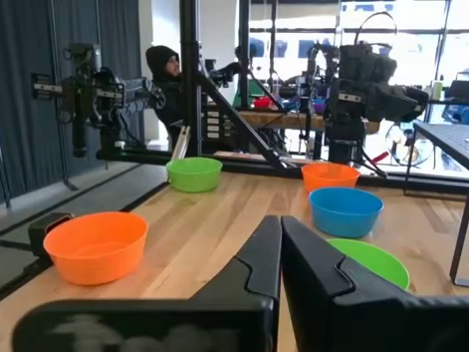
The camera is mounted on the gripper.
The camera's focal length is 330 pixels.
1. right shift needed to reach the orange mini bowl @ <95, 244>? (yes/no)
no
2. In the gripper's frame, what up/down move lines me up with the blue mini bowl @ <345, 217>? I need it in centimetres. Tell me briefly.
Move the gripper 17.3 centimetres down.
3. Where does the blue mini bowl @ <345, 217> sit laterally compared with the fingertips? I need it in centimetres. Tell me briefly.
For the blue mini bowl @ <345, 217>: 12.1 centimetres right.
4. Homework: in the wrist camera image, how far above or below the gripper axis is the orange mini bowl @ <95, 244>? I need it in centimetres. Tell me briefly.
Jog 18.4 centimetres down.
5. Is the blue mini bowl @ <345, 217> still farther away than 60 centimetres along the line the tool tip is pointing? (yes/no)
no
